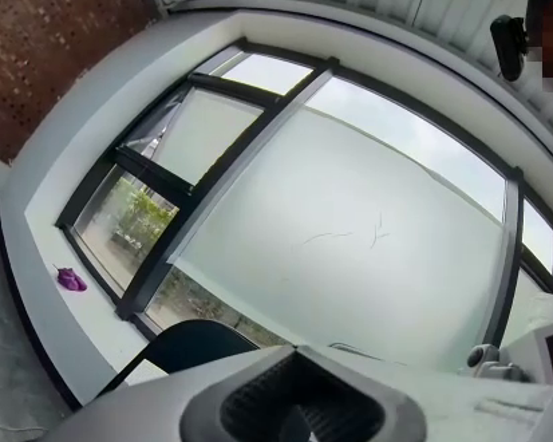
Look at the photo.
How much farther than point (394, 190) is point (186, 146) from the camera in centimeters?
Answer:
27.8 centimeters
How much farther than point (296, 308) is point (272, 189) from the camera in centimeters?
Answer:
22.0 centimeters
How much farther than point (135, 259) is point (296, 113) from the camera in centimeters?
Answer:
19.2 centimeters
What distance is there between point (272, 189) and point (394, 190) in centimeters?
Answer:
64.5 centimeters
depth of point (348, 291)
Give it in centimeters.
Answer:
82.5 centimeters
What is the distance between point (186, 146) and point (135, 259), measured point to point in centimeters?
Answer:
76.2 centimeters
